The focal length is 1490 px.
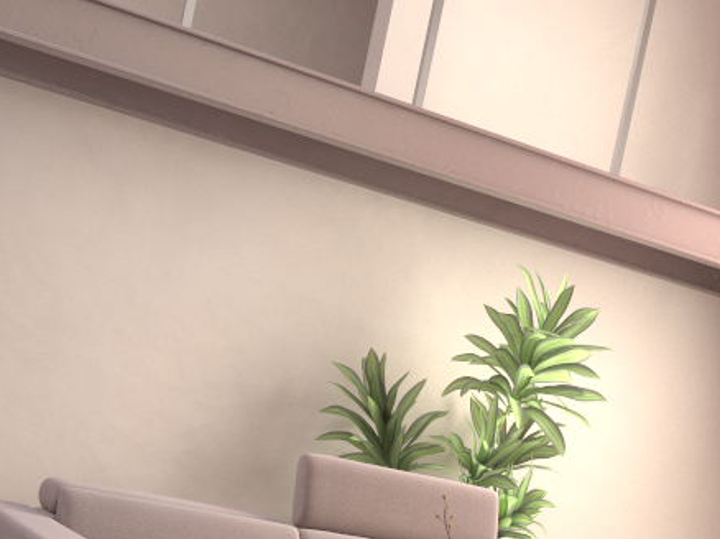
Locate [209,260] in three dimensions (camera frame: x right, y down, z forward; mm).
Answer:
(-576, -22, 5964)

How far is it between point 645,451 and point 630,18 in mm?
1938

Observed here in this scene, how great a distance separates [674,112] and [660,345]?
1.07m

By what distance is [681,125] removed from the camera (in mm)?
6977

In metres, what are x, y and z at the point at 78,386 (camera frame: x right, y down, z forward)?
(-1.05, 0.45, 5.75)

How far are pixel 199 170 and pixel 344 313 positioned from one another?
80cm

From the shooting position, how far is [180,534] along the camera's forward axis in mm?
4805

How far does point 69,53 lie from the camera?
5.03 m

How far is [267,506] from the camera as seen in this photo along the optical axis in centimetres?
603

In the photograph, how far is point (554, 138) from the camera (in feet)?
22.0

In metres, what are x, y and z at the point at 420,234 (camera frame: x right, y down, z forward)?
(0.25, -0.14, 6.33)

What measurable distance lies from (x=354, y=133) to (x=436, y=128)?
324 millimetres

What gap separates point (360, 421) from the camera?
579 centimetres

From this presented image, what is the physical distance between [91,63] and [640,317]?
2.84 m

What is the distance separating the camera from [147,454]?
19.2 ft

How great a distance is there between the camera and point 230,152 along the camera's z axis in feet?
19.7

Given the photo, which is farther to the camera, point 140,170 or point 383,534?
point 140,170

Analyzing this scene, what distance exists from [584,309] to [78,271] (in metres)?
1.90

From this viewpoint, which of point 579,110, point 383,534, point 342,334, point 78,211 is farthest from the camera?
point 579,110

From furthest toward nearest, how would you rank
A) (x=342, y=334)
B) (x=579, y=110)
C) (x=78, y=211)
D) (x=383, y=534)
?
(x=579, y=110) > (x=342, y=334) > (x=78, y=211) > (x=383, y=534)

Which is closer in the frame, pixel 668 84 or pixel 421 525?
pixel 421 525

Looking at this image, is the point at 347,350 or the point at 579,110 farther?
the point at 579,110

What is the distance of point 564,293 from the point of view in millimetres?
5747
